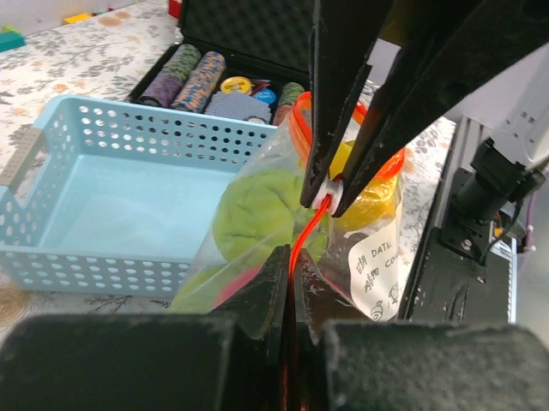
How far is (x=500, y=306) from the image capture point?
454 millimetres

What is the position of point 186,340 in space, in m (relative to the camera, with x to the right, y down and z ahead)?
(-0.008, 0.012, 0.033)

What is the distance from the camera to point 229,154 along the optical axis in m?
0.490

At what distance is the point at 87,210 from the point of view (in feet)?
1.399

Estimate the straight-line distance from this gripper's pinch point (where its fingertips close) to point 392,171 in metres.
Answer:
0.081

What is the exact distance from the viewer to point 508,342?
32 mm

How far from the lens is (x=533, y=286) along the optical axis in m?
0.491

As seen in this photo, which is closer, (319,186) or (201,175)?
(319,186)

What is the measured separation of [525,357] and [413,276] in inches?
18.43

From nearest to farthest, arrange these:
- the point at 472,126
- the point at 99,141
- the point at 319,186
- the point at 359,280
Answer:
the point at 319,186 → the point at 359,280 → the point at 99,141 → the point at 472,126

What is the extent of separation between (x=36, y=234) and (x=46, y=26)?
19.07 inches

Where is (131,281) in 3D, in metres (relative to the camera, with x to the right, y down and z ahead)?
(-0.128, 0.068, 0.338)

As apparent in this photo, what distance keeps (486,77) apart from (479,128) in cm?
77.9

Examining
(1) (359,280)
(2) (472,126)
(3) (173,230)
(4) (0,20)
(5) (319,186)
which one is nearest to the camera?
(5) (319,186)

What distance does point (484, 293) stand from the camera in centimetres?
46.2

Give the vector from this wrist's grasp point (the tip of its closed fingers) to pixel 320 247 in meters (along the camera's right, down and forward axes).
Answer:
(0.014, -0.001, 0.015)

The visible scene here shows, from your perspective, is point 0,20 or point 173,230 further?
point 0,20

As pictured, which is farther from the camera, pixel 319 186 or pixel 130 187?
pixel 130 187

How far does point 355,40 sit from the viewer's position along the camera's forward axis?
9.8cm

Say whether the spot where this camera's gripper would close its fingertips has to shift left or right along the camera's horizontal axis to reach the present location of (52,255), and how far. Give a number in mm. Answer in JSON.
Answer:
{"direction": "left", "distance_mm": 184}

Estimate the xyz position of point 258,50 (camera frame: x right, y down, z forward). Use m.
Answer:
(-0.028, -0.278, 0.663)

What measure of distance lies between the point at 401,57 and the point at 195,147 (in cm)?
39.5

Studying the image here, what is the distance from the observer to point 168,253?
0.412 meters

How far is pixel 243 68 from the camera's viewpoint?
0.656 meters

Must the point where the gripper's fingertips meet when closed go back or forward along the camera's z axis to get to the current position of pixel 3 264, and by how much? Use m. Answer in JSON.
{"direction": "forward", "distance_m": 0.162}

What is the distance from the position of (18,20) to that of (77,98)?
0.345 meters

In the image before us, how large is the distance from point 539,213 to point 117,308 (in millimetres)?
664
